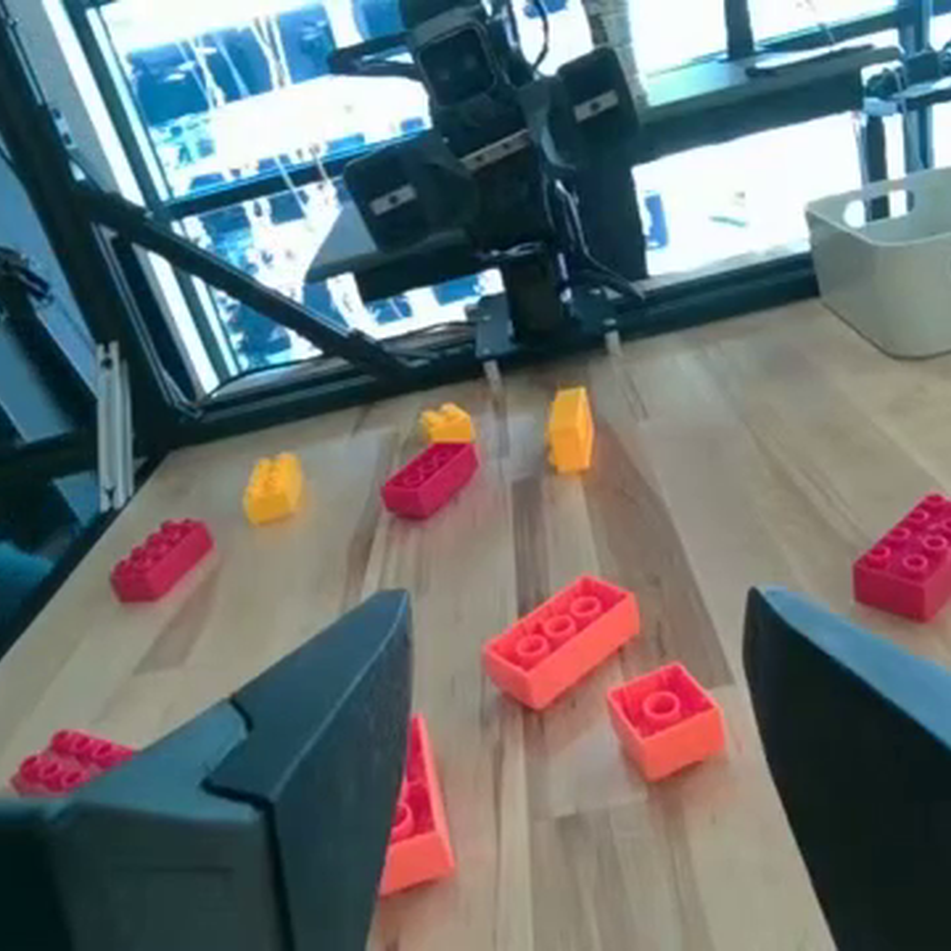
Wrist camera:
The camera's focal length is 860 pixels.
<question>Once the image is turned upside down by a half-turn rotation, is the orange block at (563, 637) on the right or left of the red block at (933, 550)?</question>
<answer>right</answer>
<question>Which side border of the image, left or right, has more space between it and the red block at (933, 550)?</question>
<answer>left</answer>
